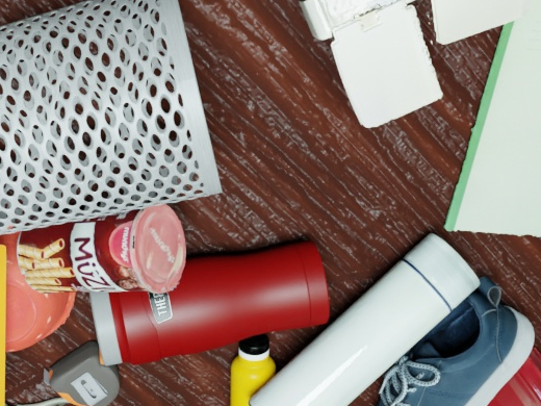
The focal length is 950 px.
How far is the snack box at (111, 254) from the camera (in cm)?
77.2
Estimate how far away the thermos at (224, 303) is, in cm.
84.7
